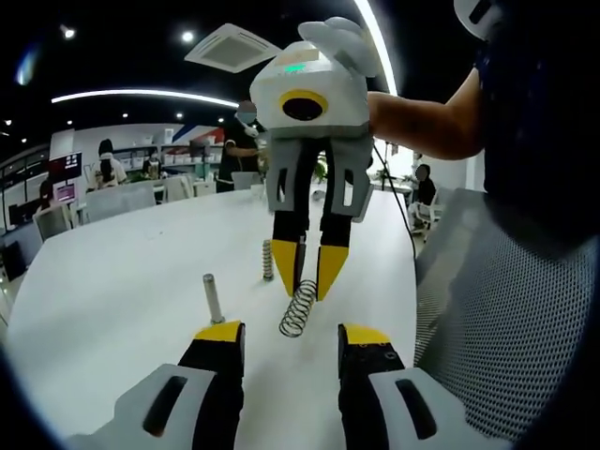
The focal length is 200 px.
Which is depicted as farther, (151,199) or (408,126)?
(151,199)

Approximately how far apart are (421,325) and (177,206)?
1026 millimetres

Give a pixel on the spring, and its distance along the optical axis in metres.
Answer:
(300, 307), 0.150 metres

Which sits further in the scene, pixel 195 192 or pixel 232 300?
pixel 195 192

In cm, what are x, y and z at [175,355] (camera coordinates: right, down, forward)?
(-11.2, 11.3, 13.2)

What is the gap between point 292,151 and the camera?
0.480 feet

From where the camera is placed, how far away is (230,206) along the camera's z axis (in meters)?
0.83

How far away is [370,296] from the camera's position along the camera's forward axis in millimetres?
243

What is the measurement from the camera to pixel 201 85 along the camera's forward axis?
272.9cm

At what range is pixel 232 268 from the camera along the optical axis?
0.31 m

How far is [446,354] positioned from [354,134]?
0.22 meters

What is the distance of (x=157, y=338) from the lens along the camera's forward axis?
14.5cm

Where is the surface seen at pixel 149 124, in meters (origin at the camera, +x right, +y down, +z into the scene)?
(-3.441, -2.543, 3.130)

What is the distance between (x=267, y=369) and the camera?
137 millimetres

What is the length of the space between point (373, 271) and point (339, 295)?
0.10 m

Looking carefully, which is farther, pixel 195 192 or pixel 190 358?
pixel 195 192

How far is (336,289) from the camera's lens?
0.858 ft

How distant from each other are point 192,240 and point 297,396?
40.9cm
